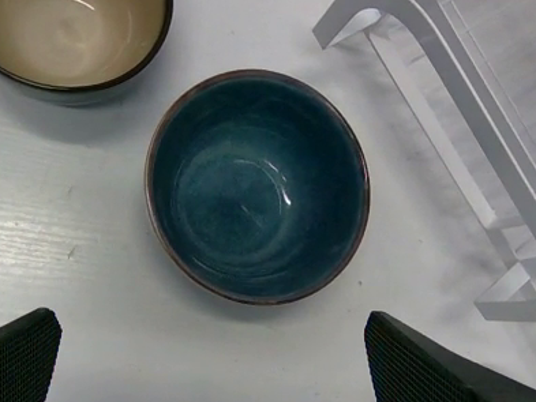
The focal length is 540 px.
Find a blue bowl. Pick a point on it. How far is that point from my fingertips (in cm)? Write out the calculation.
Where the fingertips would meet: pixel (209, 320), depth ≈ 14.9 cm
Blue bowl: pixel (258, 179), depth ≈ 37.4 cm
Forward = object depth - fingertip depth = 37.4 - 14.9 = 22.5 cm
Right of the fingertips ≈ 2.5 cm
Down from the fingertips ≈ -7.2 cm
Distance = sqrt(forward^2 + right^2 + down^2) = sqrt(22.5^2 + 2.5^2 + (-7.2)^2) = 23.8 cm
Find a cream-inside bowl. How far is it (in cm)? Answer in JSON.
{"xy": [64, 7], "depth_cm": 34.2}
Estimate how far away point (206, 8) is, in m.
0.385
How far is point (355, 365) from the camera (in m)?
0.389
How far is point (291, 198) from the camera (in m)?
0.376
